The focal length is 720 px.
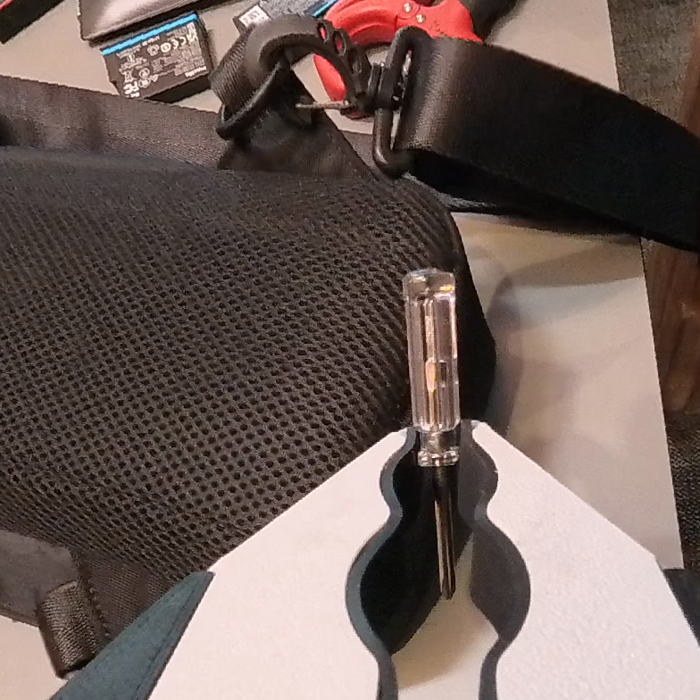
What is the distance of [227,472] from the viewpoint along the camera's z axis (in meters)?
0.25

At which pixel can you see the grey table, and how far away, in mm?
[569,318], 373 mm

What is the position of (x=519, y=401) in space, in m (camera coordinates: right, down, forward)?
(0.088, 0.029, 0.360)

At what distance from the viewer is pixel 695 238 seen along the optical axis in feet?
1.01

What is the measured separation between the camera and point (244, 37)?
34.2cm

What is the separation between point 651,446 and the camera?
331mm

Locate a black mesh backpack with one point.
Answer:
[4, 373]

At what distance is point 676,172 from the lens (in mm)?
289

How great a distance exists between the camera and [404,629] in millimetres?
300

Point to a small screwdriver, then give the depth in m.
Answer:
[428,364], 0.127 m

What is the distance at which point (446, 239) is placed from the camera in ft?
0.95

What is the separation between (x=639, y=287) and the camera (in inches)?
14.53
